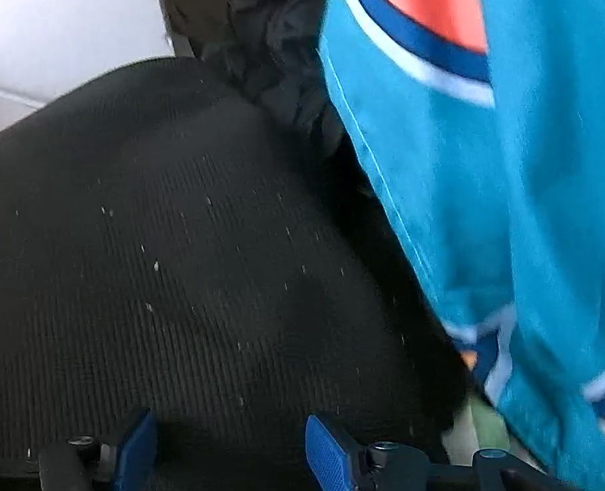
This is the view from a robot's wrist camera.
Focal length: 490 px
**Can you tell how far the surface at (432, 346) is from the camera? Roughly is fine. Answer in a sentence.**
The distance between the lens and the surface at (432, 346) is 21 cm.

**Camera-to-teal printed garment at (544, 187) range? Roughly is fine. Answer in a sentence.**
By my estimate, the teal printed garment at (544, 187) is 14 cm from the camera.

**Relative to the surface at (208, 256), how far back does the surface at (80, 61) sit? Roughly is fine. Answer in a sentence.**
Behind the surface at (208, 256), at a greater camera distance, sits the surface at (80, 61), by 15 cm.

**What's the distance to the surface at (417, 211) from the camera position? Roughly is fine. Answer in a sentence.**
From the viewpoint of this photo, the surface at (417, 211) is 19 cm away.

